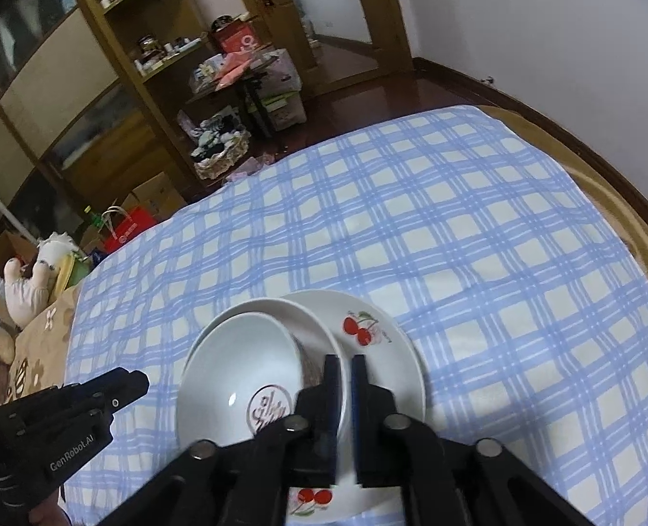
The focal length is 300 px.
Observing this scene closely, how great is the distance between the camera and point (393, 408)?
0.085m

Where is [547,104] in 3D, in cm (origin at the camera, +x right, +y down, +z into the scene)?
(92.3, -70.4, 86.3)

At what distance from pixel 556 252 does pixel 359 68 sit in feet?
6.743

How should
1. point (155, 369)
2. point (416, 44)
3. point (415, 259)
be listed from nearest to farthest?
point (415, 259) → point (155, 369) → point (416, 44)

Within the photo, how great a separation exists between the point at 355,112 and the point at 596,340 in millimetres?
1629

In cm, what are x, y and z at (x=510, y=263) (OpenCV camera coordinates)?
(17.3, -0.2, 23.9)

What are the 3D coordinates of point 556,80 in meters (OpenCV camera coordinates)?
(0.891, -0.759, 0.739)

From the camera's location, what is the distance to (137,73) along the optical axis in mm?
903

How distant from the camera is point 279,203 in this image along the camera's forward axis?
41.3cm

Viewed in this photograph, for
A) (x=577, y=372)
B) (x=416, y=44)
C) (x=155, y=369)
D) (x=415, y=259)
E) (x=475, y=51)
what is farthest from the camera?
(x=416, y=44)

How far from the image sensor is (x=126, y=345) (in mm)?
356

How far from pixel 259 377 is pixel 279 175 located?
328mm

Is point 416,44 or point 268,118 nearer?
point 268,118

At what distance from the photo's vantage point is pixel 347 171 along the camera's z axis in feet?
1.291

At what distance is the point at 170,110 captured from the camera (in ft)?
3.809

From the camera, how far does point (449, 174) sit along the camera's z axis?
327 millimetres

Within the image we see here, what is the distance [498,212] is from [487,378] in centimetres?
17.7

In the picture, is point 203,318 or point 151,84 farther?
point 151,84

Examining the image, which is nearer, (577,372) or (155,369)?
(577,372)

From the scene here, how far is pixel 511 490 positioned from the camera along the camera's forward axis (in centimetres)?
4.4

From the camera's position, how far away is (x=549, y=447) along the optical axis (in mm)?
135

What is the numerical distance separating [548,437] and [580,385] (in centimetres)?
5.2

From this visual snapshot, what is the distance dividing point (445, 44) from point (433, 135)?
1.563 metres
